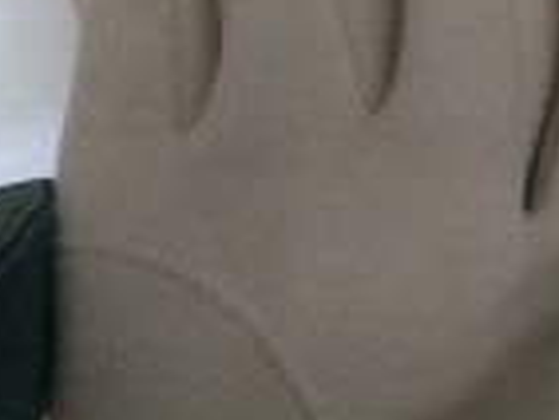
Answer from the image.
For the log: distance between the surface at (156, 73) and the glove near (354, 299)? No need to be exact.
4 cm.

For the log: distance between the surface at (481, 168) and the surface at (13, 17)? No need to be exact.
9 cm.

For the log: distance between the surface at (358, 275) and the surface at (426, 13)? No need to be exact.
4 cm.

For the log: distance between the surface at (287, 362) and the surface at (57, 89)? No need to be exact.
8 cm.

Between the surface at (57, 89) and the glove near (354, 299), which is nearer the lens?
The glove near (354, 299).

Please report the distance between the lens and the surface at (156, 73). No need to be exact.
11 cm.

